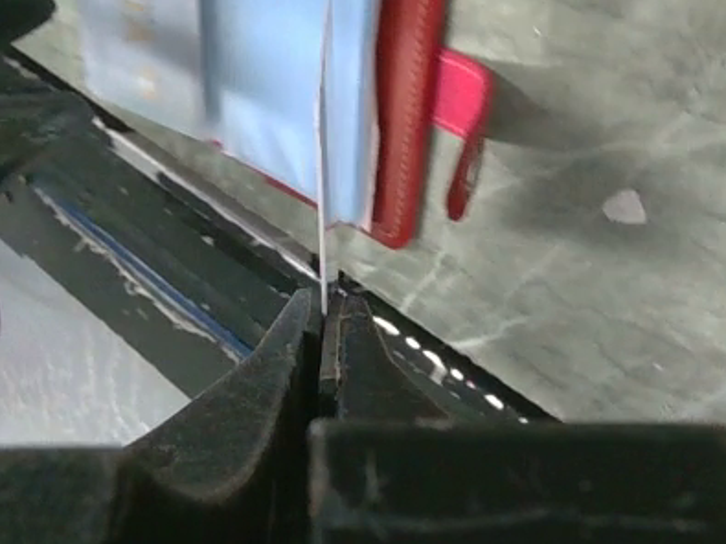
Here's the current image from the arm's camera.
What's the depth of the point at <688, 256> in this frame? roughly 0.182 m
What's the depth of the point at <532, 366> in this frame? roughly 0.229 m
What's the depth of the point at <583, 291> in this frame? roughly 0.206 m
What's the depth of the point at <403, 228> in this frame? roughly 0.230 m
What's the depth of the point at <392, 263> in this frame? roughly 0.249 m
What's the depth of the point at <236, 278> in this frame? roughly 0.312 m
